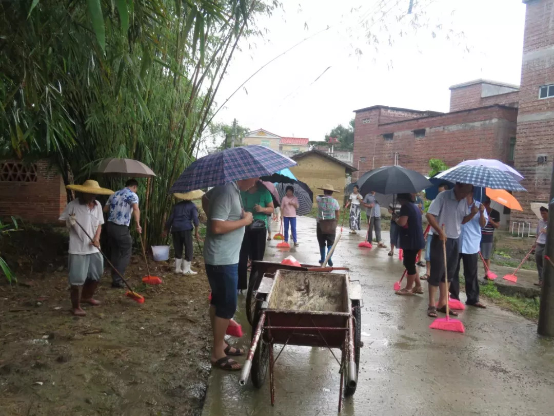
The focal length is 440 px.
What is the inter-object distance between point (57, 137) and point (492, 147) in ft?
62.7

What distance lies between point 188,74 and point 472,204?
15.4 ft

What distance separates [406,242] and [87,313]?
398 centimetres

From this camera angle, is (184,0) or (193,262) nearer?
(184,0)

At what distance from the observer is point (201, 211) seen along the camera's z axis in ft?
58.6

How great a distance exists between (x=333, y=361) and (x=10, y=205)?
30.3 ft

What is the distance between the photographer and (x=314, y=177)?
93.4 feet

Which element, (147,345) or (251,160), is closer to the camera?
(251,160)

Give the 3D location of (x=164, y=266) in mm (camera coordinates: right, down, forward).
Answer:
(-1911, 992, 7578)

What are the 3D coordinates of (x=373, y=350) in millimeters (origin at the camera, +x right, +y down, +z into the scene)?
(900, 1332, 4160)

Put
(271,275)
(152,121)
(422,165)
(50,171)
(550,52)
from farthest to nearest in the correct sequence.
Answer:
1. (422,165)
2. (550,52)
3. (50,171)
4. (152,121)
5. (271,275)

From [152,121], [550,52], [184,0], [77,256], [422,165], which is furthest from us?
[422,165]

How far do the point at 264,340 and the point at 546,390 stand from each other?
227cm

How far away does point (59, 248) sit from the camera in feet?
25.8

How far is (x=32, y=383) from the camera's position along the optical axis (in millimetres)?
3270

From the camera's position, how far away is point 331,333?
117 inches

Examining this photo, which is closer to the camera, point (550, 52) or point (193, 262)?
point (193, 262)

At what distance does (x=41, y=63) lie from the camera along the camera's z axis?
3475 millimetres

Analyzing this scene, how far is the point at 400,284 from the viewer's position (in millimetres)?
6957

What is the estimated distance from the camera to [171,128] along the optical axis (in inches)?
282

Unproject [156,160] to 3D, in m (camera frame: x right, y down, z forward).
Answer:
(-2.01, -0.79, 7.41)

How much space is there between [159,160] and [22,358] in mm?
4310

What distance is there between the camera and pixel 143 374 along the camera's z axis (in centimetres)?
357
